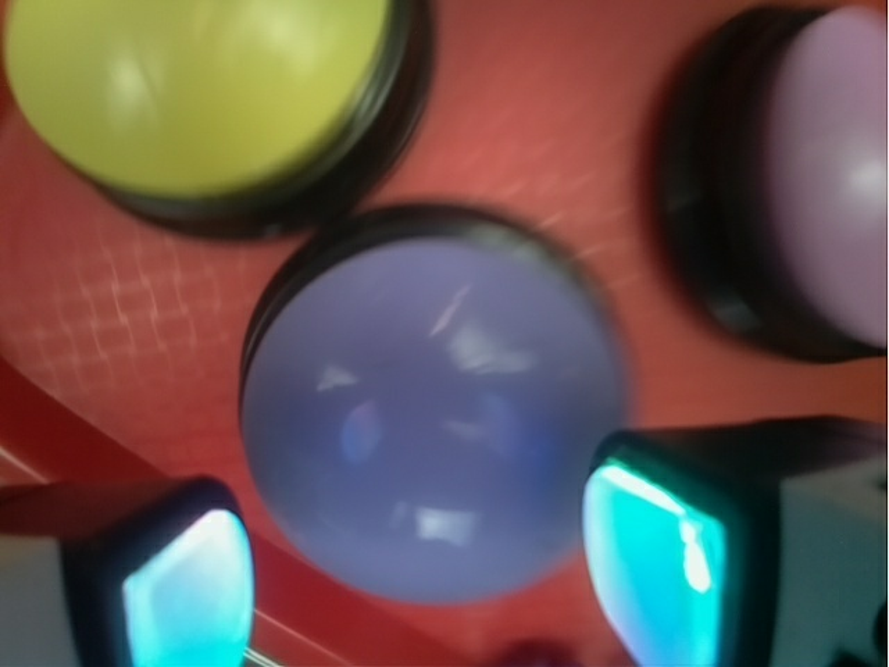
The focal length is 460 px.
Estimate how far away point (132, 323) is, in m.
0.11
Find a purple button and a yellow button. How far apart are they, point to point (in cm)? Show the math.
Purple button: pixel (436, 388), depth ≈ 7.4 cm
Yellow button: pixel (168, 97), depth ≈ 6.8 cm
Gap across the image ≈ 6.2 cm
Depth gap = 7.4 − 6.8 = 0.6 cm
Distance = √(gap across the image² + depth gap²) = √(6.2² + 0.6²) = 6.2 cm
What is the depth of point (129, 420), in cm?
11.1
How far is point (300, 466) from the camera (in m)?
0.08
